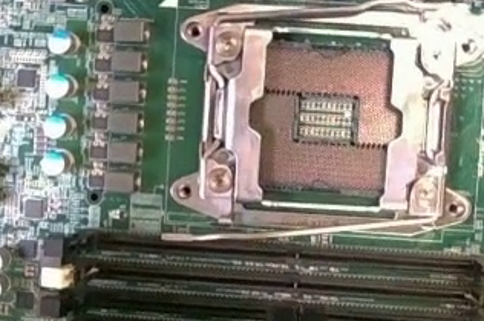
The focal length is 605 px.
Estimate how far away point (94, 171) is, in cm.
21.2
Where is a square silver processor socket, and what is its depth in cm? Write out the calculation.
Position in the image: (324, 106)
Opposite edges: (202, 109), (447, 119)
Size in the image = sqrt((447 - 202)^2 + (119 - 109)^2) = 245 px
Actual size: about 8.2 cm
Distance from the camera = focal length * actual size / size in the image = 605 * 8.2 / 245 = 20.2 cm
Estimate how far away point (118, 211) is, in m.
0.212
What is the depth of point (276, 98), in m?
0.205
